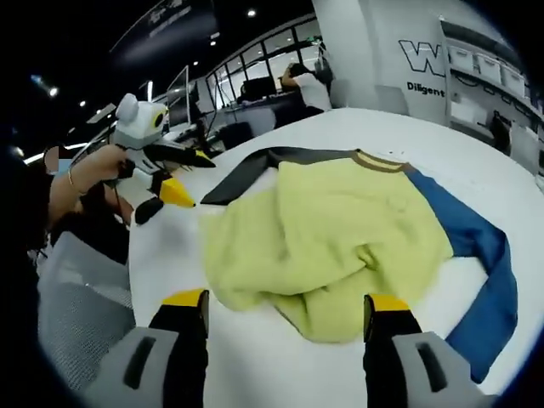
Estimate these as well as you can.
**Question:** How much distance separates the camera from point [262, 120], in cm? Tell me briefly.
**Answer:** About 200.0 centimetres.

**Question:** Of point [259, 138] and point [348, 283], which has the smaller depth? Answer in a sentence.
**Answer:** Point [348, 283] is closer to the camera.

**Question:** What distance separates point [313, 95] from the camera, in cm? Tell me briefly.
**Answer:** Approximately 160.9 centimetres.

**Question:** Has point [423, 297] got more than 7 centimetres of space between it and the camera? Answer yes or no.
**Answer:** Yes

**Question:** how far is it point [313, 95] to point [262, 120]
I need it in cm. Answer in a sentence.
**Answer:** They're about 70.9 centimetres apart.

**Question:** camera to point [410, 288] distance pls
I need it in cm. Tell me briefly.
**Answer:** Somewhere near 13.3 centimetres.

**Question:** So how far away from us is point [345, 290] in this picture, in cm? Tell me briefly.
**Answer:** Close to 15.4 centimetres.

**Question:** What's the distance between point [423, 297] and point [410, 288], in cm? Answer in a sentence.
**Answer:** The distance is about 1.9 centimetres.

